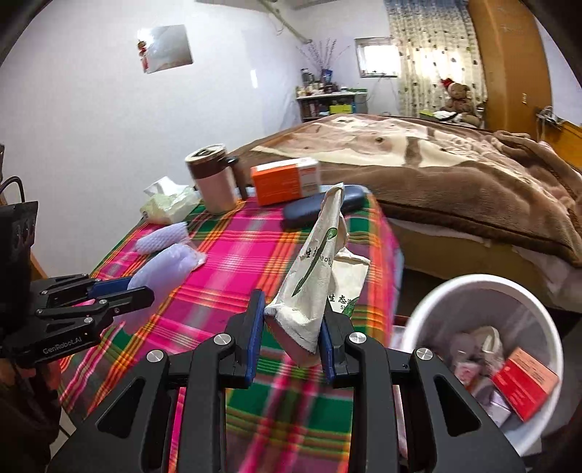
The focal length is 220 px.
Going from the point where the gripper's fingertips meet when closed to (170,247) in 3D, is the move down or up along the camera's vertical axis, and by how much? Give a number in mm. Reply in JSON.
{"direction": "up", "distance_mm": 31}

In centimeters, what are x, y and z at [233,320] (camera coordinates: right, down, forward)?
(-2.3, 3.4, 9.3)

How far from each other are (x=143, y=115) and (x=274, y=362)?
1488mm

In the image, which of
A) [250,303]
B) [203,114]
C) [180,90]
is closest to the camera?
[250,303]

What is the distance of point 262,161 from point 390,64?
7.356 ft

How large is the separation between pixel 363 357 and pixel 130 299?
16.4 centimetres

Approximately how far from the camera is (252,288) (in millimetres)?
275

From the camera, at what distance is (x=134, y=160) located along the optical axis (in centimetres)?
106.7

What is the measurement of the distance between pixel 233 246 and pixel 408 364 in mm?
318

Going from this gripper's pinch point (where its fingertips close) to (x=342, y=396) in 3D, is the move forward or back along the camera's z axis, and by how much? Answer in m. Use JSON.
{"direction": "forward", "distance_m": 0.023}

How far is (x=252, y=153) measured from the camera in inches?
34.39

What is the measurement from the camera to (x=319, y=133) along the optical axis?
1.106 meters

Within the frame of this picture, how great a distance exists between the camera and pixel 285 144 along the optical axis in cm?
95.6

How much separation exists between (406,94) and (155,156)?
7.961 ft

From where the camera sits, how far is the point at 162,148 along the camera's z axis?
3.947 ft

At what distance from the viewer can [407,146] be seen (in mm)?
754

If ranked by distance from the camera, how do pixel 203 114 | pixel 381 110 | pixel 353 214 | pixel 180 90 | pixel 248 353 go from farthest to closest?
pixel 381 110, pixel 203 114, pixel 180 90, pixel 353 214, pixel 248 353

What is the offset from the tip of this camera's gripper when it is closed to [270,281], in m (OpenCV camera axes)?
(-0.019, 0.013, 0.150)

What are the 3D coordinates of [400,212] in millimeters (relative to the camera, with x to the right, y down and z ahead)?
(291, -74, 513)

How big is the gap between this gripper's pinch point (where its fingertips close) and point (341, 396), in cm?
10.8

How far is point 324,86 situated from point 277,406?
277.8cm

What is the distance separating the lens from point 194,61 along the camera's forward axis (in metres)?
1.128

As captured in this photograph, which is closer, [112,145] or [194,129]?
[112,145]

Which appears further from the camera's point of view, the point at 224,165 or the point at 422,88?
the point at 422,88

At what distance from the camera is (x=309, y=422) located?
0.454 ft

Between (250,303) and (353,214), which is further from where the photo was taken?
(353,214)

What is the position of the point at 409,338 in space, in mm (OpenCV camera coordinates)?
(119, 92, 176)
